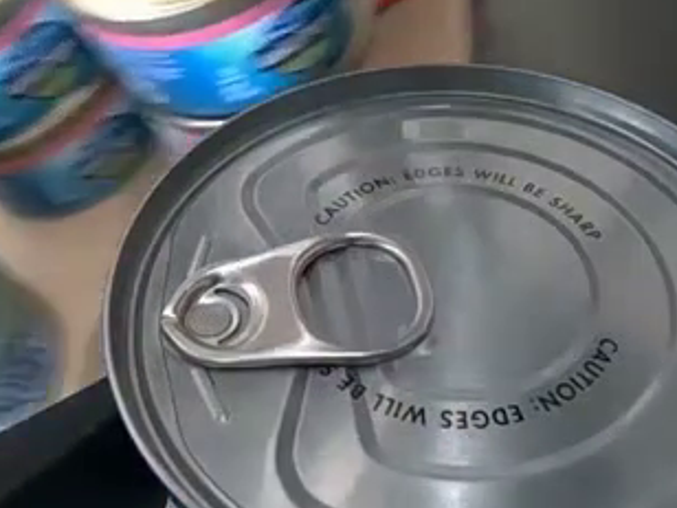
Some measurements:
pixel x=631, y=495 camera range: 7.3 cm
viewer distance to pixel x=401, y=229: 9.1 cm
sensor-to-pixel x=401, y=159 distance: 9.7 cm
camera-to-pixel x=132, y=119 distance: 26.5 cm
